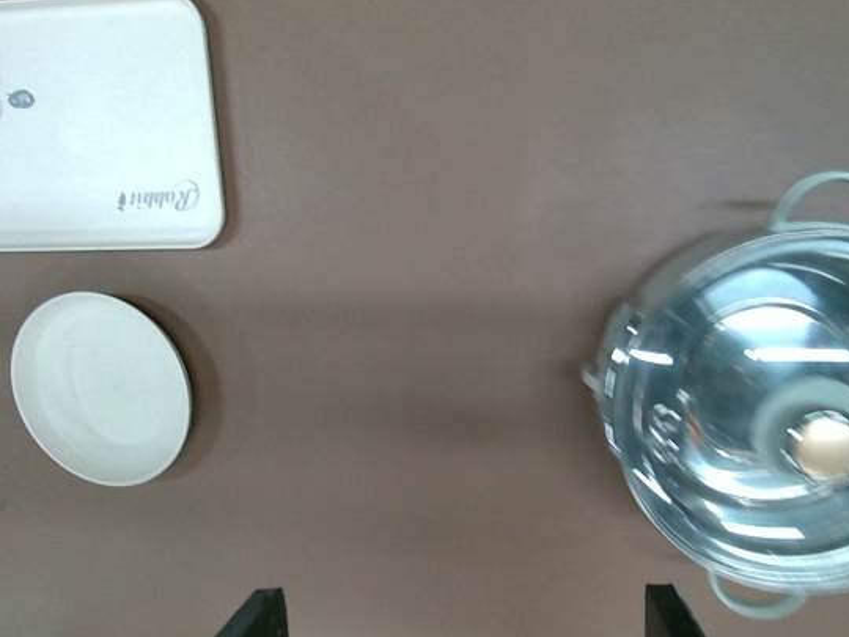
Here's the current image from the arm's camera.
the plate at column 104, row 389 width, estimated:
20.1 cm
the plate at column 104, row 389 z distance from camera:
62.5 cm
